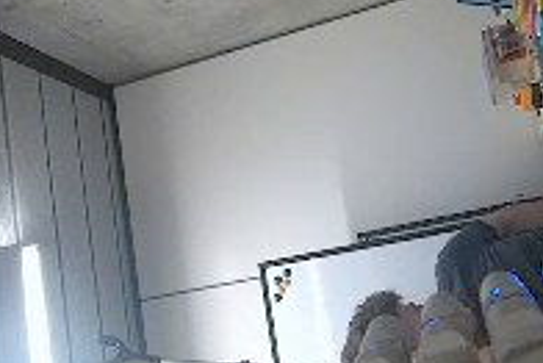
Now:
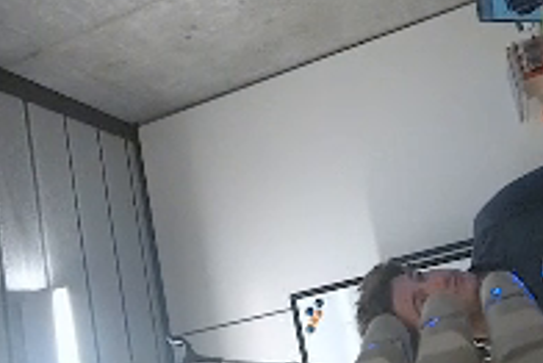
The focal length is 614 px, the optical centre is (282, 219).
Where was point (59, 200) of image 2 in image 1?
[31, 159]
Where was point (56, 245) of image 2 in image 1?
[27, 204]
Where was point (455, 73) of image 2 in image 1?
[431, 53]
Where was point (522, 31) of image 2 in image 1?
[498, 16]
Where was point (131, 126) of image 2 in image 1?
[107, 86]
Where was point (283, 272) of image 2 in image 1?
[254, 241]
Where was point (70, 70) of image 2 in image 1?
[46, 26]
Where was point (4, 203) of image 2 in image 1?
out of view
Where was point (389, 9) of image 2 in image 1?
out of view
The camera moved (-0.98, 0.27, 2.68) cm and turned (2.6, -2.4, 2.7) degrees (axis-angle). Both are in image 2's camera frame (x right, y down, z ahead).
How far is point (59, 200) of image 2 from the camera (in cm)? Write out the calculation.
Same point in image 1: (31, 159)
Lens distortion: small
Without the rotation = (31, 159) rotated by (-2.6, 2.4, -2.7) degrees = (59, 199)
Disparity in y = 199 - 200 = -1 px, too small to triangulate
Depth ≈ 211.8 cm
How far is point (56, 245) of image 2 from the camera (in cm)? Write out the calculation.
Same point in image 1: (27, 204)
Lens distortion: small
Without the rotation = (27, 204) rotated by (-2.6, 2.4, -2.7) degrees = (57, 243)
Disparity in y = 243 - 245 = -2 px, too small to triangulate
Depth ≈ 205.5 cm
